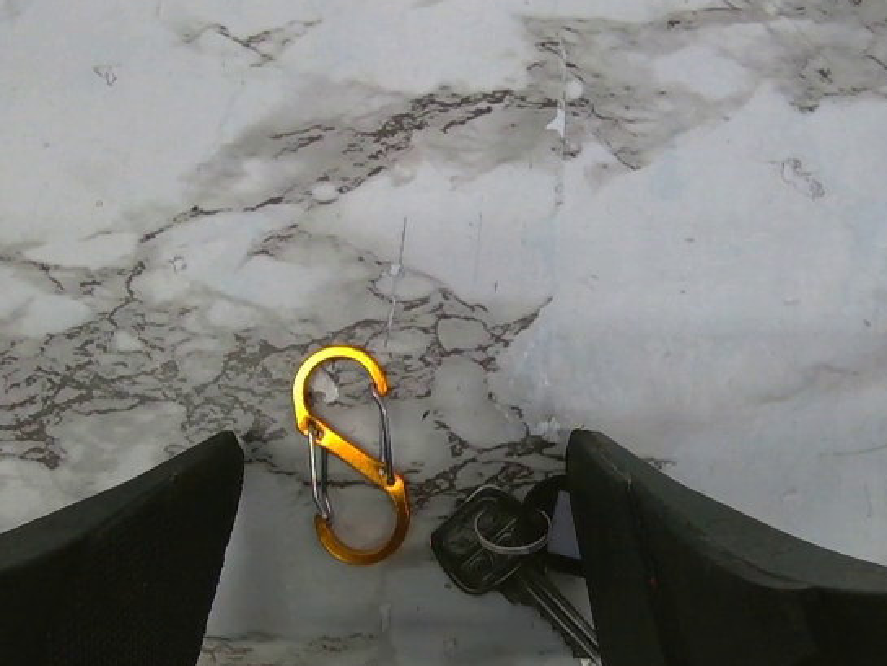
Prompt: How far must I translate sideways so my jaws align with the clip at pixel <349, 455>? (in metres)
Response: left: 0.013 metres

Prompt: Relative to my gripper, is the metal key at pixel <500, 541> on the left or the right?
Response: right

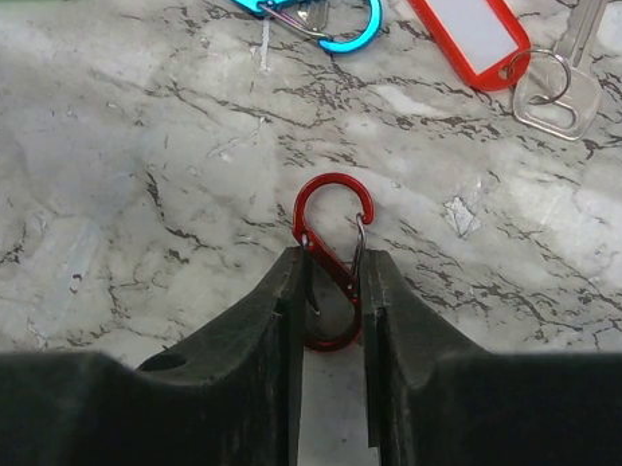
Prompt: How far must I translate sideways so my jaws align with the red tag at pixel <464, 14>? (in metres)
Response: right: 0.038 metres

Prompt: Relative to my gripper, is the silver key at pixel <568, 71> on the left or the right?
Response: right

